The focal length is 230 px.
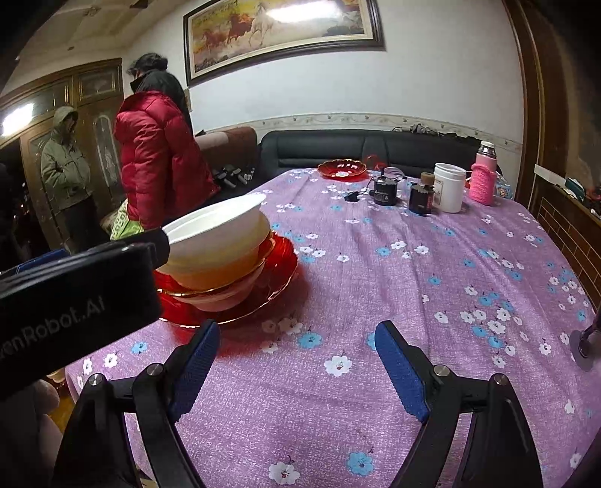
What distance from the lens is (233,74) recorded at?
5.257ft

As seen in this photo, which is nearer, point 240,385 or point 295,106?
point 240,385

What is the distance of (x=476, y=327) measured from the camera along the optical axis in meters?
0.213

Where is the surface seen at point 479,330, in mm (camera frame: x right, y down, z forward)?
(225, 88, 209)

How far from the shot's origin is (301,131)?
5.371 ft

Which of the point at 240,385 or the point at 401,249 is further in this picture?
the point at 401,249

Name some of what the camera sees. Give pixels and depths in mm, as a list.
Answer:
- pink bottle sleeve (482,184): 476 mm

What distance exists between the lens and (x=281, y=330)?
251mm

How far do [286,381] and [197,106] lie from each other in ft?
8.718

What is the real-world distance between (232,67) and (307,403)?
2.460m

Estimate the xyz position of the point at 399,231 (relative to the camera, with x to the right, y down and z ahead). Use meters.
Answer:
(0.196, -0.053, 0.407)

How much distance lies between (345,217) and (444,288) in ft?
0.853

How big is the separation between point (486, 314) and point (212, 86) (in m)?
2.600

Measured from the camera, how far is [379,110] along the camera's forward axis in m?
1.430

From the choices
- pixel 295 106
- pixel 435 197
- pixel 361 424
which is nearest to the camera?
pixel 361 424

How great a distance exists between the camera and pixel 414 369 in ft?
0.235

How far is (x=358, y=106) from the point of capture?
1.474 metres

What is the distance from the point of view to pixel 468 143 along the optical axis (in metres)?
1.158
